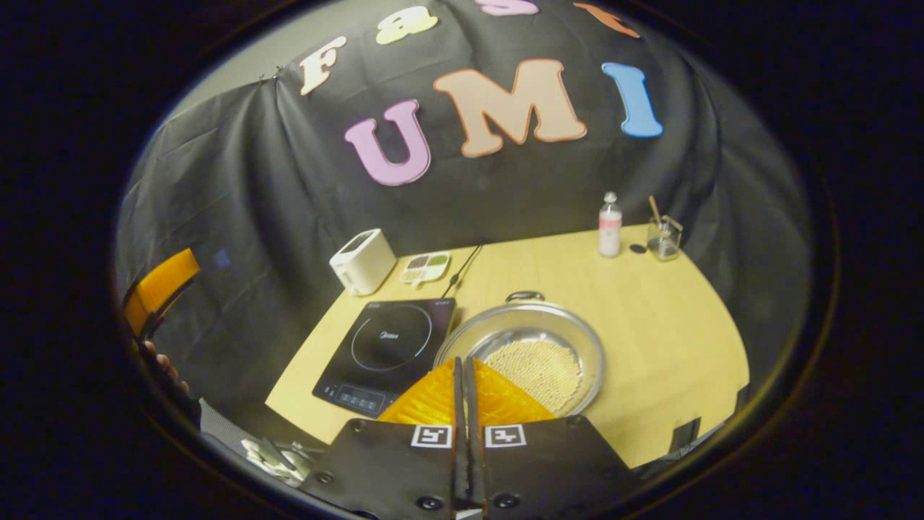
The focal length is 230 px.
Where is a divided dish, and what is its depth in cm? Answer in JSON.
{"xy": [424, 267], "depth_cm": 72.0}
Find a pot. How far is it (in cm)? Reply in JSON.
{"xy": [525, 354], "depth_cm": 38.6}
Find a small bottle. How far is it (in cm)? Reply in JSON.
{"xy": [610, 225], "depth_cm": 51.4}
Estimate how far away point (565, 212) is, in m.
0.687
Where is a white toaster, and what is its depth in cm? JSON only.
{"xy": [362, 261], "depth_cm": 68.2}
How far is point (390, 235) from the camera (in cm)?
78.4
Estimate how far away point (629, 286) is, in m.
0.445
